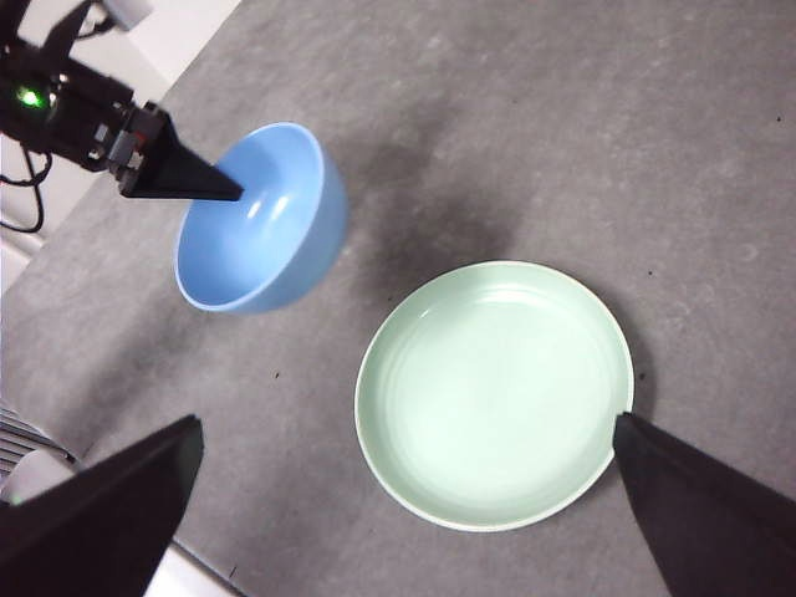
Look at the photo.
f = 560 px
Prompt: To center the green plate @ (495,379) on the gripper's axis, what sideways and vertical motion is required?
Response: right by 65 mm, down by 137 mm

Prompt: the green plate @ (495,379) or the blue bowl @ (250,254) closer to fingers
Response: the green plate

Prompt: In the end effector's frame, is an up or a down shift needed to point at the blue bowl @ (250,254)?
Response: down

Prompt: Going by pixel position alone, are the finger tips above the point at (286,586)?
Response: yes

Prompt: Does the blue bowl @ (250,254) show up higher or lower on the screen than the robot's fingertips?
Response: higher

